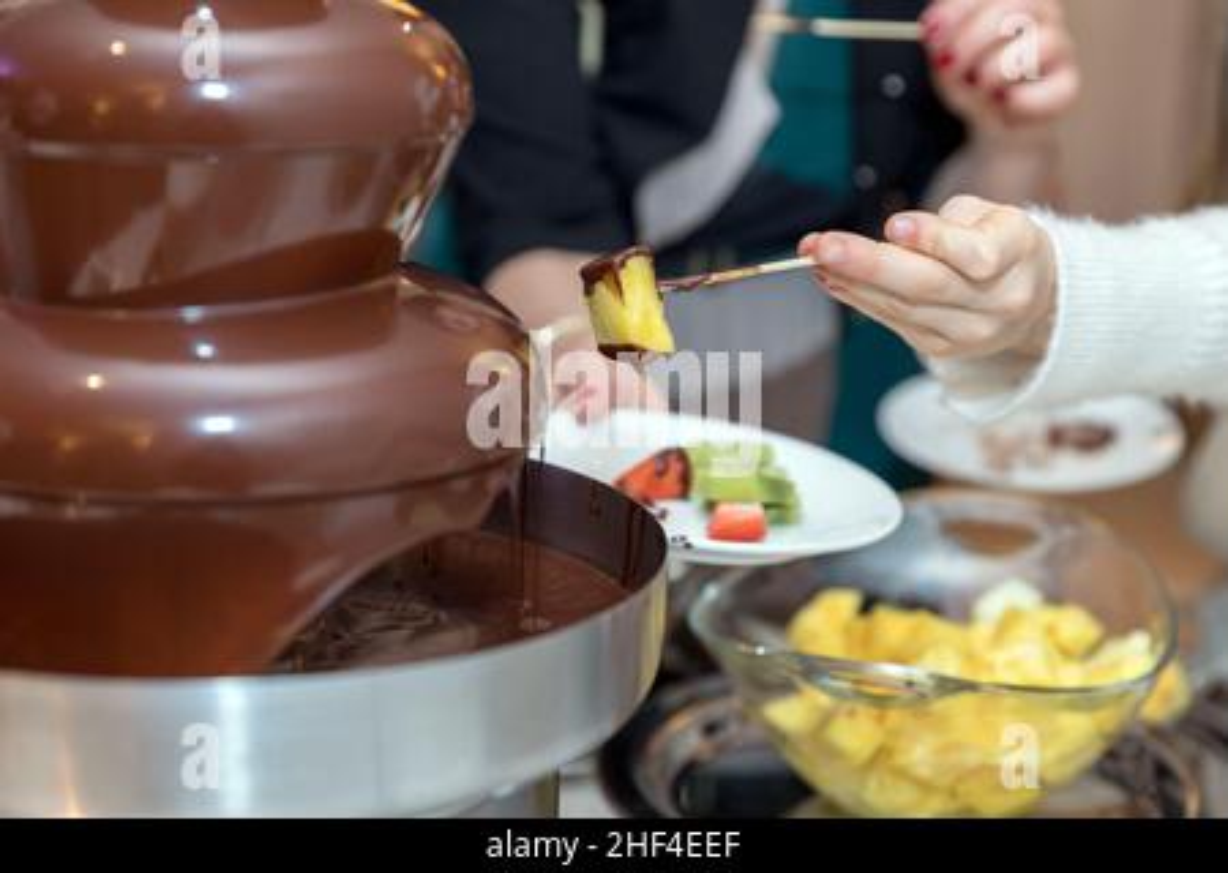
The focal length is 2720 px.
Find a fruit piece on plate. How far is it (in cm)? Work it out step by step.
Location: (743, 478)
Edge pixels: (689, 454), (800, 503)
Apparent size = sqrt((800 - 689)^2 + (503 - 454)^2) = 121 px
Physical size ≈ 5.5 cm
Depth = focal length * physical size / apparent size = 2720 * 5.5 / 121 = 123.6 cm
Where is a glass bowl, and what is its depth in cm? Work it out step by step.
Location: (931, 705)
Edge pixels: (740, 694), (1172, 623)
Apparent size = sqrt((1172 - 740)^2 + (694 - 623)^2) = 438 px
Physical size ≈ 20.1 cm
Depth = focal length * physical size / apparent size = 2720 * 20.1 / 438 = 124.8 cm
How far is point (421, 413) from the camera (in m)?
0.92
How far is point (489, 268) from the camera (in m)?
1.66
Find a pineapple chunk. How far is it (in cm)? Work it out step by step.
Location: (626, 304)
Edge pixels: (609, 257), (645, 353)
Apparent size = sqrt((645 - 609)^2 + (353 - 257)^2) = 103 px
Physical size ≈ 3.8 cm
Depth = focal length * physical size / apparent size = 2720 * 3.8 / 103 = 100.3 cm
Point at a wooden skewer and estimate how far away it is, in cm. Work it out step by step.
Location: (839, 28)
Edge pixels: (754, 20), (921, 34)
Apparent size = sqrt((921 - 754)^2 + (34 - 20)^2) = 168 px
Physical size ≈ 10.1 cm
Depth = focal length * physical size / apparent size = 2720 * 10.1 / 168 = 163.5 cm
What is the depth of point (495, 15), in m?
1.61
